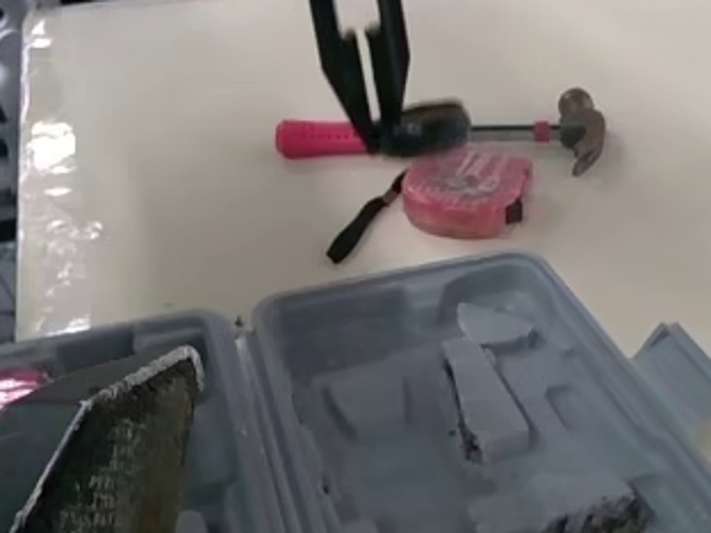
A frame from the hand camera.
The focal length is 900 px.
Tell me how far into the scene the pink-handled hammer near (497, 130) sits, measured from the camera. Close to 49.7cm.
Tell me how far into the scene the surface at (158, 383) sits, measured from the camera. Close to 8.8cm.
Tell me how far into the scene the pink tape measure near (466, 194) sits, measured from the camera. Close to 41.5cm.
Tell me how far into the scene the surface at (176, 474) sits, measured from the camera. Close to 9.2cm.
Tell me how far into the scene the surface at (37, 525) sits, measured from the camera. Close to 6.4cm.
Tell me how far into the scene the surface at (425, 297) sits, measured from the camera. Close to 34.4cm.
